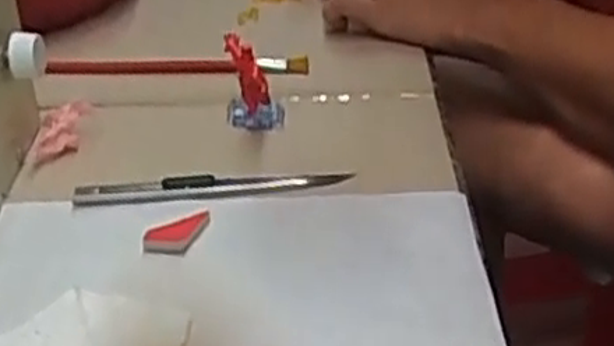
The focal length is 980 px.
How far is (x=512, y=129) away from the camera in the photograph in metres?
0.598

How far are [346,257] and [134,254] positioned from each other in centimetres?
10.2

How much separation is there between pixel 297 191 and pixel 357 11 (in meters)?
0.190

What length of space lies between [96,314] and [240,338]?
0.065 meters

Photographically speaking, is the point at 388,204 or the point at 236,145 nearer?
the point at 388,204

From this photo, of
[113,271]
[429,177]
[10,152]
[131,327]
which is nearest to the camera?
[131,327]

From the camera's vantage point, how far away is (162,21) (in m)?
0.831

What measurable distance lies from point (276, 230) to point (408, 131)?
5.89 inches

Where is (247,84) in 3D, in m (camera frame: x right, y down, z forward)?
(-0.034, -0.050, 0.555)

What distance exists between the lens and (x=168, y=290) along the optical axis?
1.481 ft

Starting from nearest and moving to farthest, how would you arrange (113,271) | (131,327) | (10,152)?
(131,327) < (113,271) < (10,152)

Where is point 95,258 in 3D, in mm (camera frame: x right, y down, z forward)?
(-103, 42, 481)

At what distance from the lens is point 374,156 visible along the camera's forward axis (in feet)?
2.012

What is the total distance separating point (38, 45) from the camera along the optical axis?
528 mm

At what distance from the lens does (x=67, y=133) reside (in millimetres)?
562

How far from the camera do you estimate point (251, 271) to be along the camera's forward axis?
1.533 feet

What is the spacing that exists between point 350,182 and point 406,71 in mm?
134

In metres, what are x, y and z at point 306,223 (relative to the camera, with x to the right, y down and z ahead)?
(0.000, 0.025, 0.493)

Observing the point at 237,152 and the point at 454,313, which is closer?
the point at 454,313

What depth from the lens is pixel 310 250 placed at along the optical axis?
0.474m

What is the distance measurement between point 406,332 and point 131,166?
227 mm

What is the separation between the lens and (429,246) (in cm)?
46.0

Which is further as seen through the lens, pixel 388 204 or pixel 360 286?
pixel 388 204
